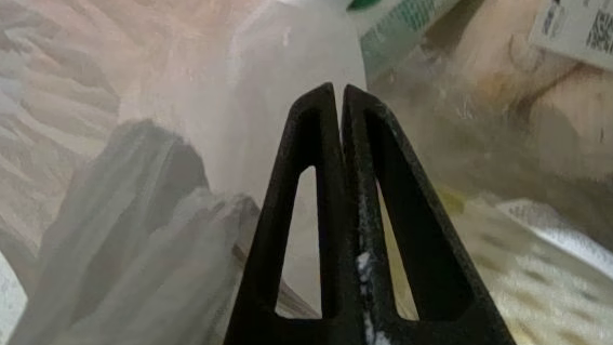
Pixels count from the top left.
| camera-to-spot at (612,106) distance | 242 millimeters. |
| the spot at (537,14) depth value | 245 millimeters. |
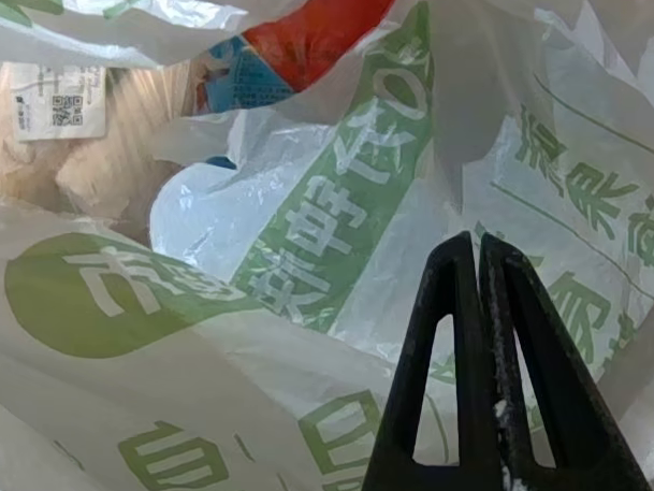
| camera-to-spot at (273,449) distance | 183 millimeters. |
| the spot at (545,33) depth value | 221 millimeters. |
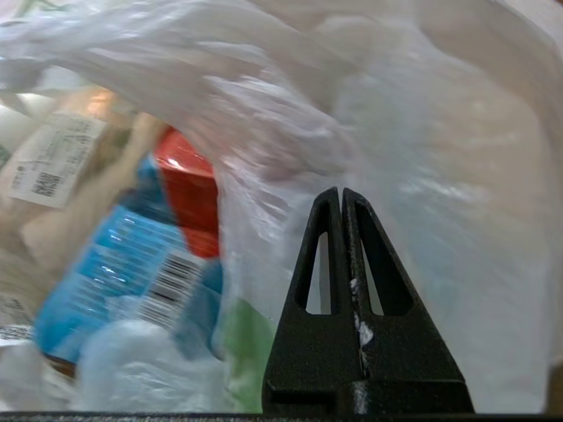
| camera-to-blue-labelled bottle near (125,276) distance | 160 millimeters. |
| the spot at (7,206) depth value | 233 millimeters. |
